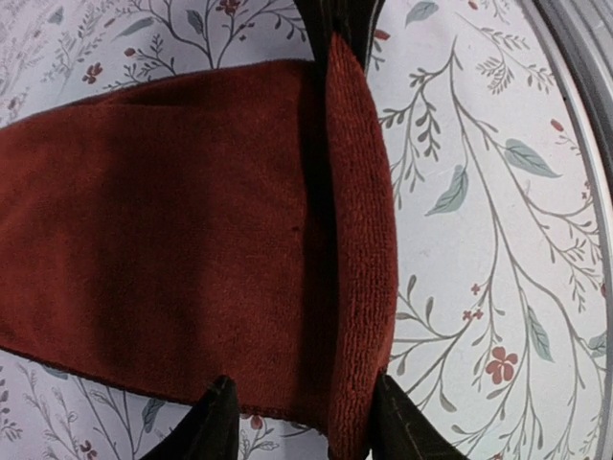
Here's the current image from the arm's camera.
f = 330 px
I'd like to know which is nearer the camera: the spot at (336, 412) or the spot at (459, 440).
Answer:
The spot at (336, 412).
Quick check: how far is the spot at (459, 440) from the spot at (149, 429), in m? No need to be exact.
Answer:
0.14m.
what depth is the spot at (85, 147) at
Report lengths in m. No need to be exact.
Answer:
0.13m.
camera to the spot at (276, 294) distance pls
Report lengths in m. No need to be exact.
Answer:
0.12m.
Between the spot at (440, 140) and the spot at (276, 294), what's the distance, in m? No need to be exact.
Answer:
0.10m.
